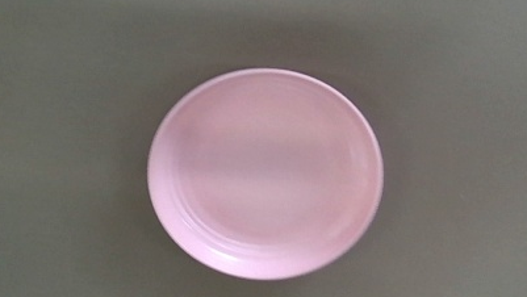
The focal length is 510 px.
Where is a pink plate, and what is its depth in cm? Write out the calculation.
Pixel: (266, 166)
Endpoints: (149, 174), (381, 174)
Size in pixels = 381 - 149 = 232 px
True size ≈ 19.7 cm
Depth = focal length * true size / size in pixels = 510 * 19.7 / 232 = 43.3 cm
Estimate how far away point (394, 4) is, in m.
0.400
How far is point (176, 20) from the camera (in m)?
0.399
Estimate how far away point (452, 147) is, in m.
0.454
